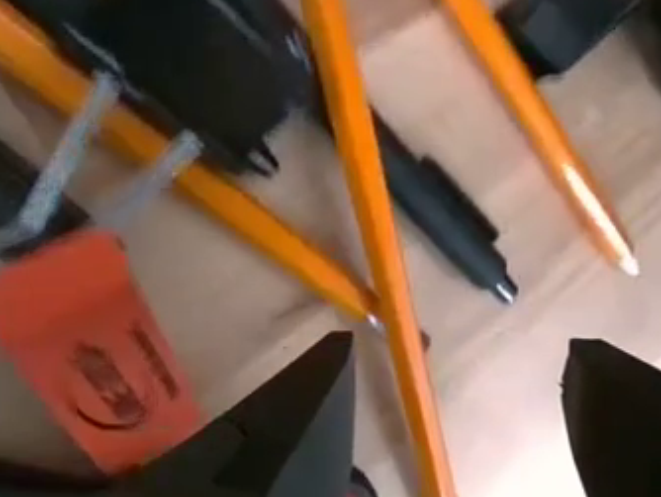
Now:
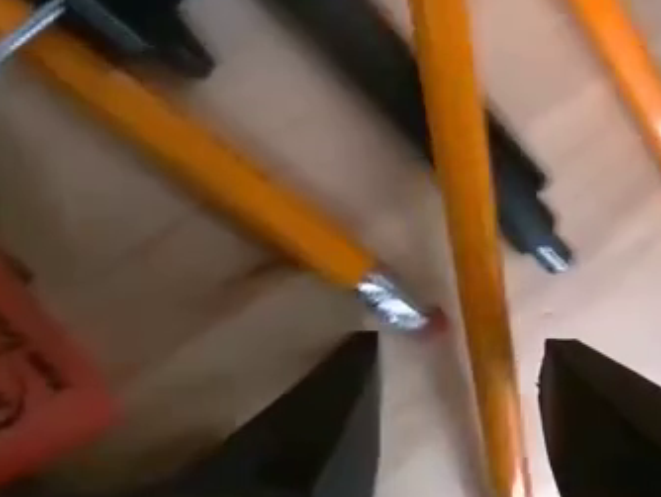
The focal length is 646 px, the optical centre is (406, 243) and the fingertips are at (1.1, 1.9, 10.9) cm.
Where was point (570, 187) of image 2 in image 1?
[515, 238]
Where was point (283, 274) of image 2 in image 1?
[316, 307]
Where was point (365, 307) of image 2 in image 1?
[369, 330]
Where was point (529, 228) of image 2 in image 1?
[487, 271]
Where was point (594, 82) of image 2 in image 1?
[529, 161]
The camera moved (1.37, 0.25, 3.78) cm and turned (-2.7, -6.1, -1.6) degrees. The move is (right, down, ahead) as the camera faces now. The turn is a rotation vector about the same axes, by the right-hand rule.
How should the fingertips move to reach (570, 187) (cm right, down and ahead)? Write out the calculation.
In image 1: (515, 238)
Lens distortion: small
Corrected for the turn = (515, 238) rotated by (2.7, 6.1, 1.6) degrees = (588, 211)
Parallax in y = 211 - 187 = 24 px
Pixels from centre = 211 - 243 = -32 px
Depth = (focal length * move down - pixels from centre * move ahead) / parallax = (646 * 0.25 - (-32) * 3.78) / 24 = (161.5 - (-120.96)) / 24 = 282.46 / 24 = 11.8 cm
Right of the camera = (x - centre x) * depth / focal length = (570 - 406) * 11.8 / 646 = 3.0 cm
Down from the camera = (y - centre y) * depth / focal length = (187 - 243) * 11.8 / 646 = -1.0 cm
From the fingertips = (right, down, depth) - fingertips = (3.0, -1.0, 11.8) - (1.1, 1.9, 10.9) = (1.9, -2.9, 0.9) cm
Would closing now pinch that exact spot? no
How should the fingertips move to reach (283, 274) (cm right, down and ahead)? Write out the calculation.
In image 1: (316, 307)
Lens distortion: small
Corrected for the turn = (316, 307) rotated by (2.7, 6.1, 1.6) degrees = (384, 274)
Parallax in x = 384 - 283 = 101 px
Pixels from centre = 384 - 406 = -22 px
Depth = (focal length * move right - pixels from centre * move ahead) / parallax = (646 * 1.37 - (-22) * 3.78) / 101 = (885.02 - (-83.16)) / 101 = 968.18 / 101 = 9.6 cm
Right of the camera = (x - centre x) * depth / focal length = (283 - 406) * 9.6 / 646 = -1.8 cm
Down from the camera = (y - centre y) * depth / focal length = (274 - 243) * 9.6 / 646 = 0.5 cm
From the fingertips = (right, down, depth) - fingertips = (-1.8, 0.5, 9.6) - (1.1, 1.9, 10.9) = (-2.9, -1.4, -1.3) cm
Would closing now pinch that exact spot? maybe
